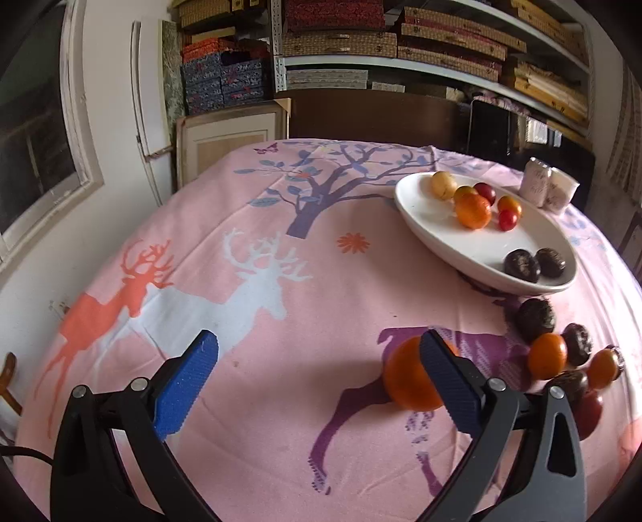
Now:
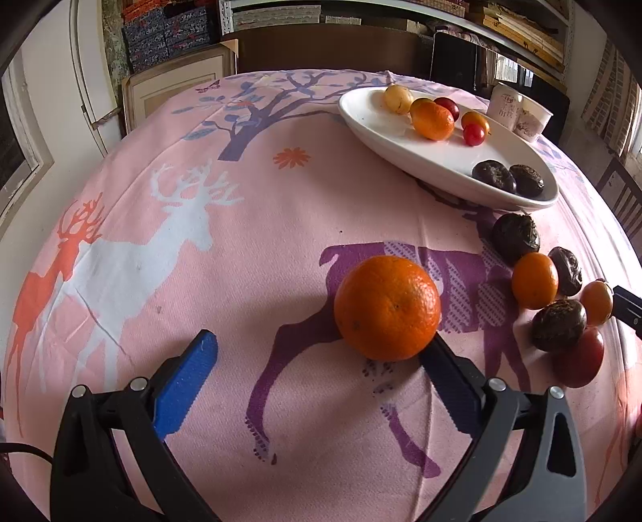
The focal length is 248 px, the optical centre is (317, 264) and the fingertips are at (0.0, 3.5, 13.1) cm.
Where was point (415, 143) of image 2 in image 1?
[457, 232]
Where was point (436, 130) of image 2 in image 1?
[476, 220]
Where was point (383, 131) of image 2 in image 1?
[430, 220]
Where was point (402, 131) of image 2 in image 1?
[445, 216]
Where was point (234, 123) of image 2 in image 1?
[297, 197]
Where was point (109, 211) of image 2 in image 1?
[180, 262]
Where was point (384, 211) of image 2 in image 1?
[430, 299]
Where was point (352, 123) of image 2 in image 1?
[405, 213]
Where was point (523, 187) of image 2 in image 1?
[547, 271]
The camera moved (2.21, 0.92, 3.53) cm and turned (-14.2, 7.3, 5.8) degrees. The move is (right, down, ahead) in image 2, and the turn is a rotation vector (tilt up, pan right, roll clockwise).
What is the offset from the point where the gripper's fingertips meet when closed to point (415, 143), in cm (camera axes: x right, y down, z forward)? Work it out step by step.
In image 1: (457, 232)
Lens distortion: too large to triangulate
Depth by eye ~ 21.7 cm
Right of the camera ~ 10.0 cm
Down from the camera ~ -12.4 cm
From the fingertips = (right, down, depth) - fingertips = (10.0, -12.4, 21.7) - (0.0, 3.5, 13.1) = (10.0, -15.9, 8.6) cm
Between the fingers? no
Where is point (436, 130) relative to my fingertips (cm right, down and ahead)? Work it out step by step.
In image 1: (476, 220)
Lens distortion: too large to triangulate
Depth by eye ~ 20.2 cm
Right of the camera ~ 12.0 cm
Down from the camera ~ -13.6 cm
From the fingertips = (right, down, depth) - fingertips = (12.0, -13.6, 20.2) - (0.0, 3.5, 13.1) = (12.0, -17.1, 7.1) cm
Between the fingers? no
